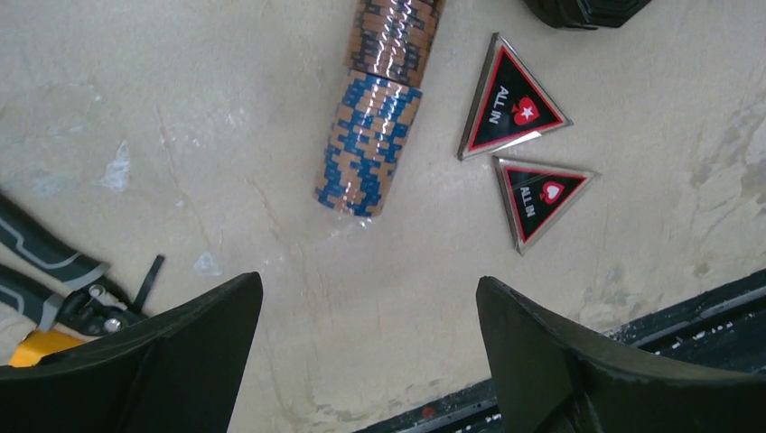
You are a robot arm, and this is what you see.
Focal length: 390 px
Along the approach direction, how far is the handle located at (30, 241) past the fingertips?
around 48 mm
Tell me if the tool tip is pointed at the triangular marker located at (517, 113) with no more than 50 mm of miss. True or false?
false
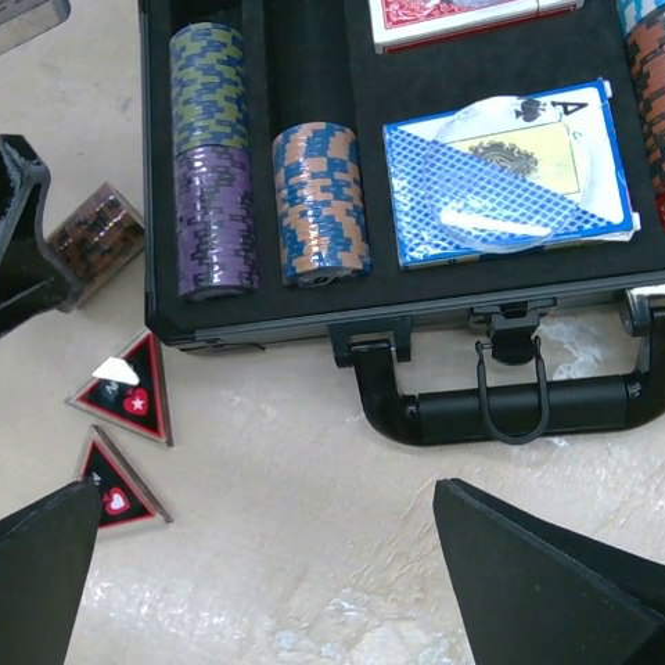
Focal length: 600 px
Along the approach direction, how far is the case handle located at (604, 402) past the fingertips?
around 88 mm
